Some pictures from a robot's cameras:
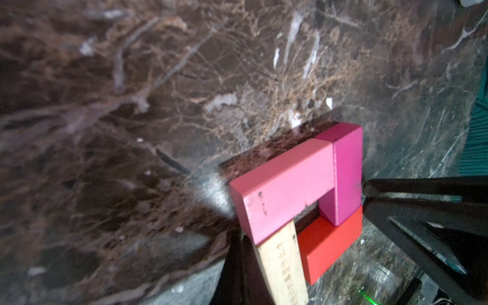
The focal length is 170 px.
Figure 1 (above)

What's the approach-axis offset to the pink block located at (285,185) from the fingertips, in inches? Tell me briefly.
0.2 inches in the pointing direction.
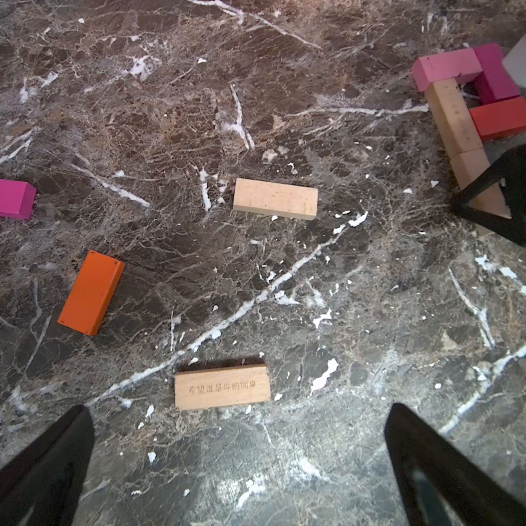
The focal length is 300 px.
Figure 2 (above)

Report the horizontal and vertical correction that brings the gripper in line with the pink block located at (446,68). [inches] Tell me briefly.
Approximately 8.4 inches to the right and 4.1 inches up.
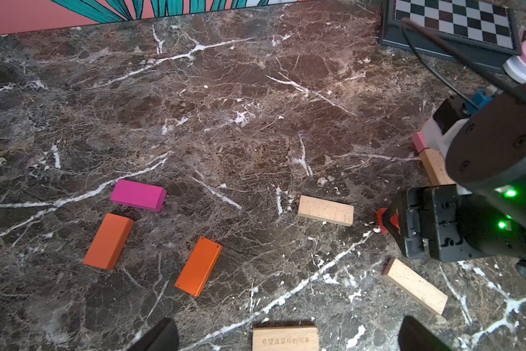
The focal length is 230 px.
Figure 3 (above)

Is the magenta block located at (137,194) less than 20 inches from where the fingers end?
yes
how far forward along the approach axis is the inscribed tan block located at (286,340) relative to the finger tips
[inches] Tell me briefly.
Around 3.9 inches to go.
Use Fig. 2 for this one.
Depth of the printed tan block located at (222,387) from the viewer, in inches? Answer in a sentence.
The printed tan block located at (222,387) sits about 9.3 inches away.
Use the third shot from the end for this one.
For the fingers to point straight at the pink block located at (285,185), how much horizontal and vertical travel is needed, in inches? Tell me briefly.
Go 0.9 inches to the right and 1.4 inches up.
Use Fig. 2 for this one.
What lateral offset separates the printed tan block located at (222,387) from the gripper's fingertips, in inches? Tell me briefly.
0.4 inches to the left, more or less.
